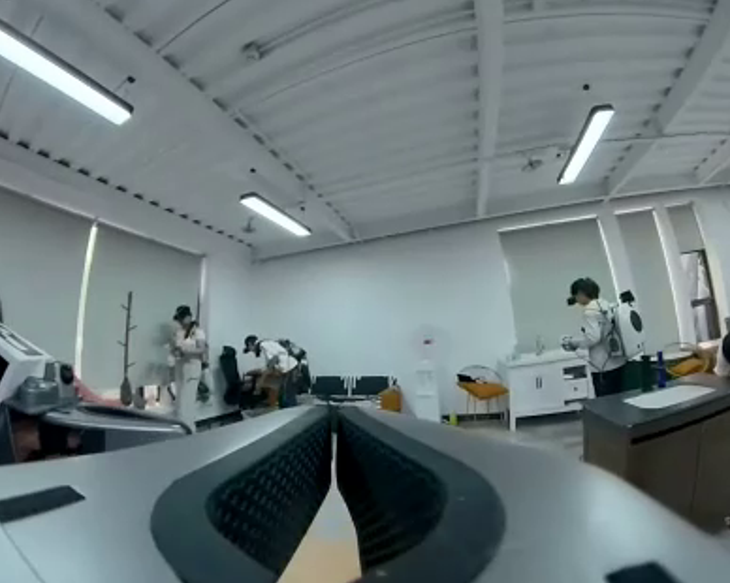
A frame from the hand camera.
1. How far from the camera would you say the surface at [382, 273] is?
407.7 centimetres
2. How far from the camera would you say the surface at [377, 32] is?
126.9 centimetres
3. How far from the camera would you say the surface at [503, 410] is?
332.3 centimetres
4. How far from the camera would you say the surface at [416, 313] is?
386.3 centimetres
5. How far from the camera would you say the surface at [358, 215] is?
381.3 centimetres
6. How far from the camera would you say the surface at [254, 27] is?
112.5 centimetres
